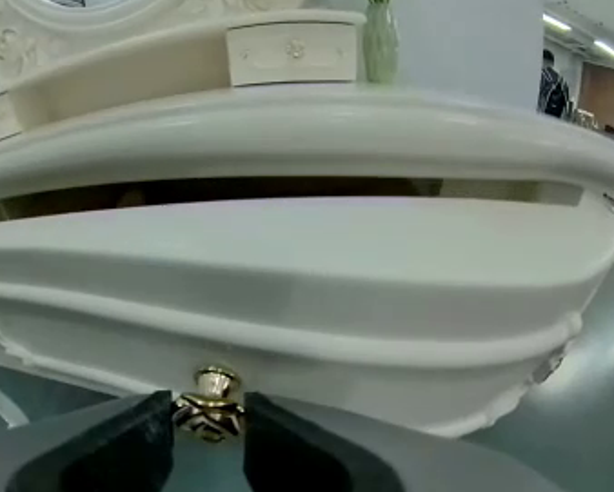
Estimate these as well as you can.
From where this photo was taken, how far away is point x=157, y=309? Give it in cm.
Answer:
9.0 cm, roughly.
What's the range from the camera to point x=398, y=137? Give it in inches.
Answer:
That's 4.1 in.
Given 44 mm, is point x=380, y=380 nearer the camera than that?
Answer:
no
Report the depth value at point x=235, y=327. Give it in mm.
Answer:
I'd say 94 mm.
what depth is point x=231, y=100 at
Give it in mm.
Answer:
99 mm or so.
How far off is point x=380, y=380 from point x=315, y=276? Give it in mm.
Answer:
Around 53 mm.
